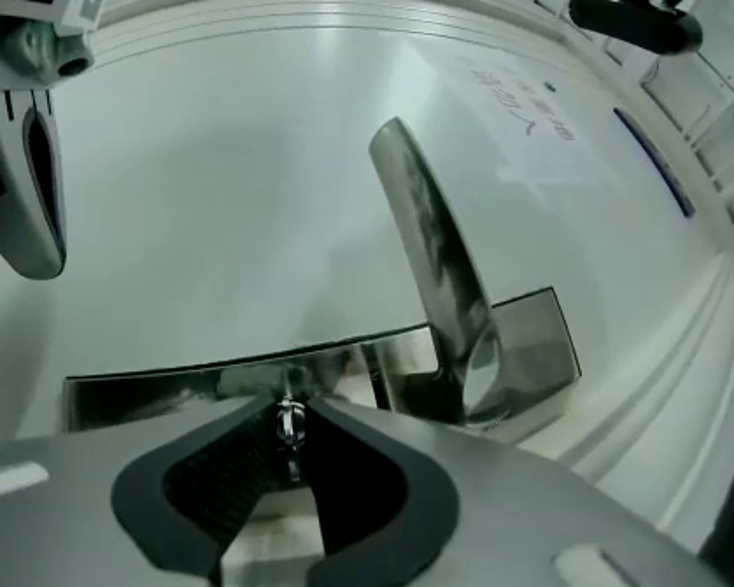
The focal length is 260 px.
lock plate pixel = x=251, y=370
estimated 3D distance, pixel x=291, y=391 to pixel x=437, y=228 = 109 millimetres.
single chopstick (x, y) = Not in the image.
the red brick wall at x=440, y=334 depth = Not in this picture.
